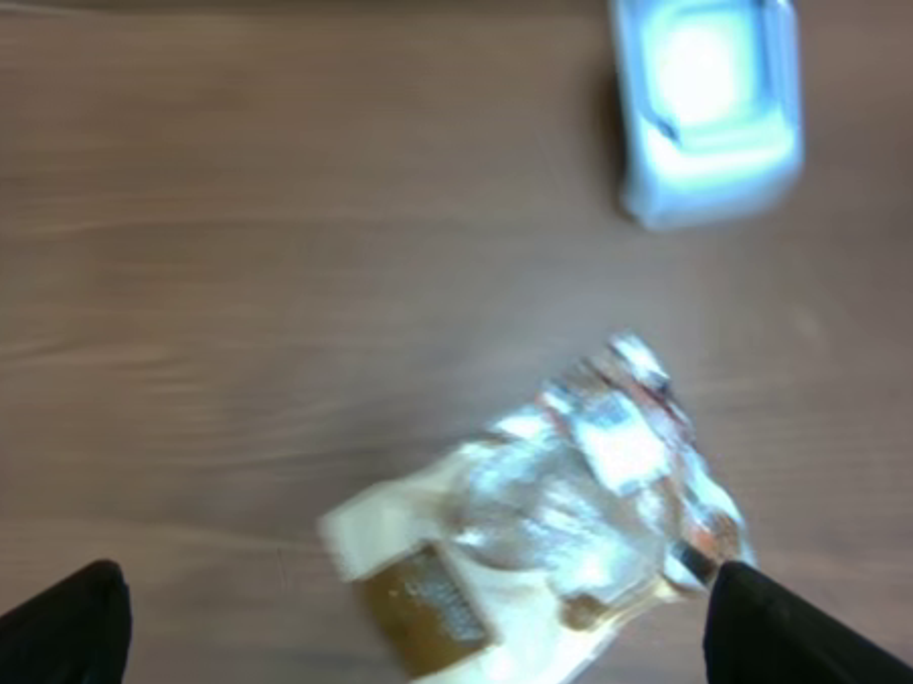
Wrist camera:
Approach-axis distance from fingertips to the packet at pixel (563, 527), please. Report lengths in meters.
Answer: 0.237m ahead.
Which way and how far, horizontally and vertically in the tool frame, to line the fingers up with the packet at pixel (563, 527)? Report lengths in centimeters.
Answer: Move 9.2cm to the right and 18.4cm down.
